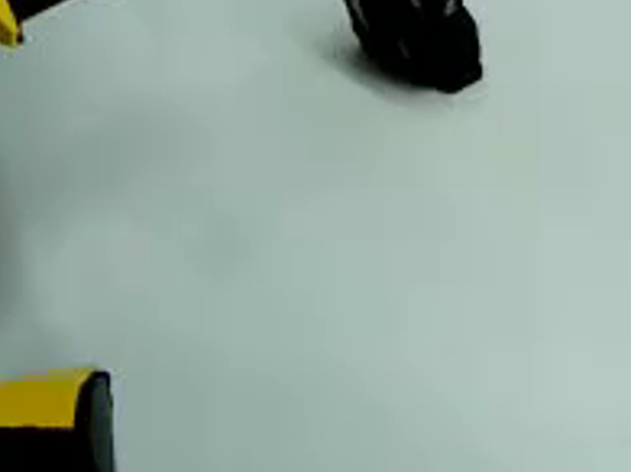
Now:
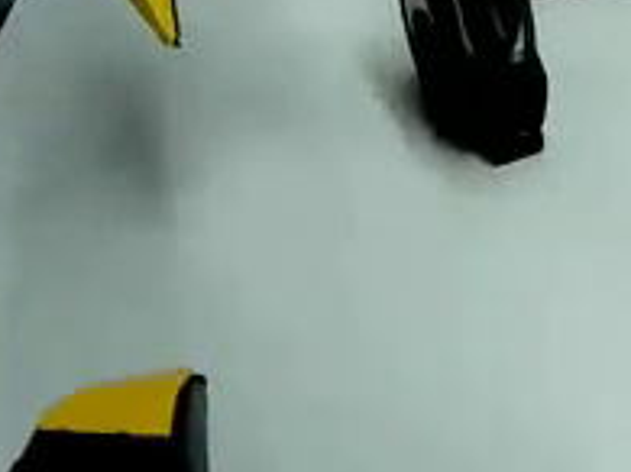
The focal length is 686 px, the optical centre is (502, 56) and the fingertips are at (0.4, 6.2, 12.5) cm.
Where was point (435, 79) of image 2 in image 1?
[384, 40]
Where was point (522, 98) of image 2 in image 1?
[459, 40]
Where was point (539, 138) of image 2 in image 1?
[479, 67]
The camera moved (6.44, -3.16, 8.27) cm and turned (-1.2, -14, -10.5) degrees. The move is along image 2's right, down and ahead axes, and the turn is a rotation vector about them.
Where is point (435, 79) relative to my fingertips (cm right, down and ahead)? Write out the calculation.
In image 1: (384, 40)
Lens distortion: small
With the camera's turn undone = (384, 40) rotated by (1.2, 14, 10.5) degrees = (558, 20)
Shift in x = 558 − 435 = 123 px
Pixels from centre = 558 − 502 = 56 px
Depth = (focal length × move right − pixels from centre × move ahead) ÷ shift = (686 × 6.44 − 56 × 8.27) ÷ 123 = (4417.84 − 463.12) ÷ 123 = 3954.72 ÷ 123 = 32.2 cm
Right of the camera = (x − centre x) × depth ÷ focal length = (435 − 502) × 32.2 ÷ 686 = -3.1 cm
Down from the camera = (y − centre y) × depth ÷ focal length = (79 − 56) × 32.2 ÷ 686 = 1.1 cm
From the fingertips = (right, down, depth) − fingertips = (-3.1, 1.1, 32.2) − (0.4, 6.2, 12.5) = (-3.5, -5.1, 19.7) cm
Between the fingers? no
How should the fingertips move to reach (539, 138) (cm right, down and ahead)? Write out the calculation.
In image 1: (479, 67)
Lens distortion: small
With the camera's turn undone = (479, 67) rotated by (1.2, 14, 10.5) degrees = (648, 64)
Shift in x = 648 − 539 = 109 px
Pixels from centre = 648 − 502 = 146 px
Depth = (focal length × move right − pixels from centre × move ahead) ÷ shift = (686 × 6.44 − 146 × 8.27) ÷ 109 = (4417.84 − 1207.42) ÷ 109 = 3210.42 ÷ 109 = 29.5 cm
Right of the camera = (x − centre x) × depth ÷ focal length = (539 − 502) × 29.5 ÷ 686 = 1.6 cm
Down from the camera = (y − centre y) × depth ÷ focal length = (138 − 56) × 29.5 ÷ 686 = 3.5 cm
From the fingertips = (right, down, depth) − fingertips = (1.6, 3.5, 29.5) − (0.4, 6.2, 12.5) = (1.2, -2.7, 17.0) cm
Between the fingers? no
